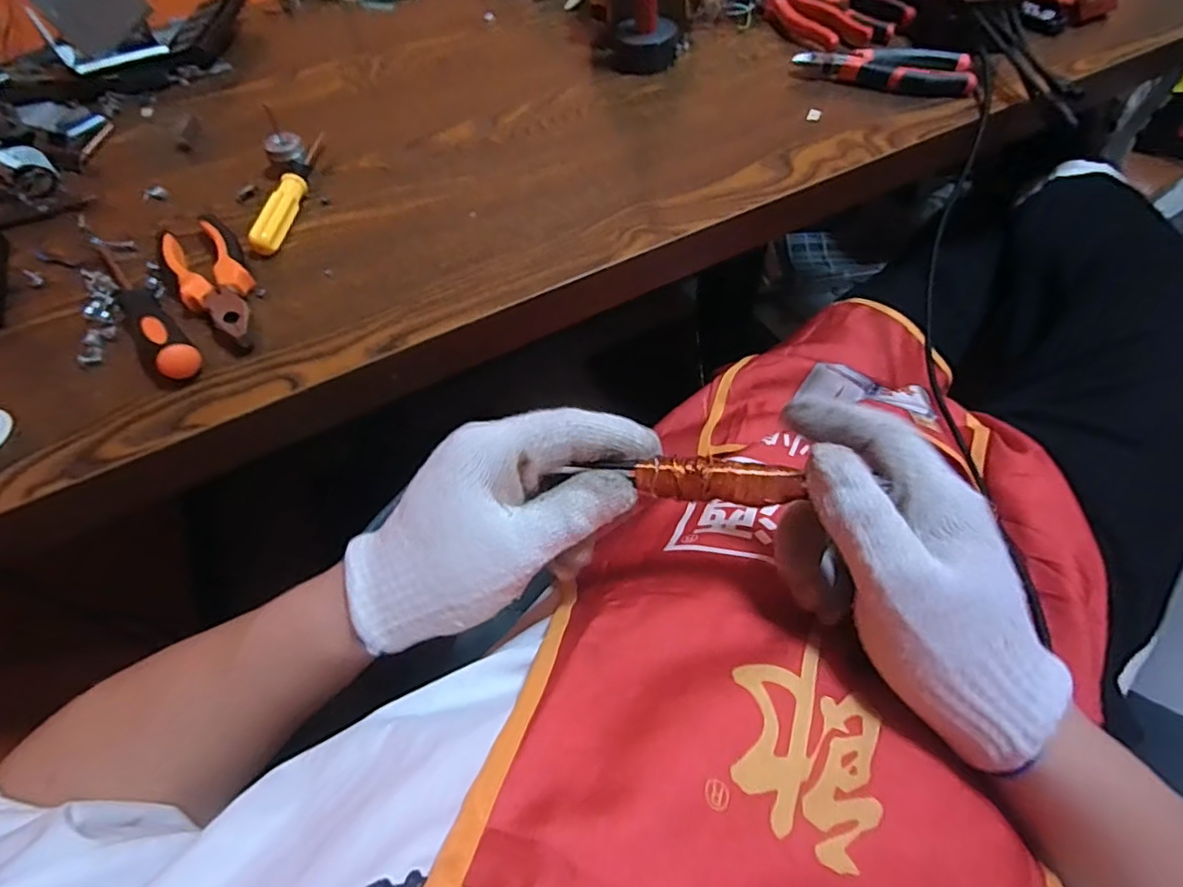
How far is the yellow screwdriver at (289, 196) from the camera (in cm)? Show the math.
Opposite edges: (321, 134), (256, 255)
Physical span parallel to the image plane ≈ 11.4 cm
Apparent span = √((321 - 256)² + (255 - 134)²) = 137 px
Focal length ≈ 580 px
Distance = focal length · physical span / apparent span = 580 · 11.4 / 137 = 48.3 cm
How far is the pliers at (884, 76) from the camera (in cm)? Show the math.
Opposite edges: (793, 66), (978, 76)
Physical span parallel to the image plane ≈ 17.7 cm
Apparent span = √((978 - 793)² + (76 - 66)²) = 185 px
Distance = focal length · physical span / apparent span = 580 · 17.7 / 185 = 55.5 cm
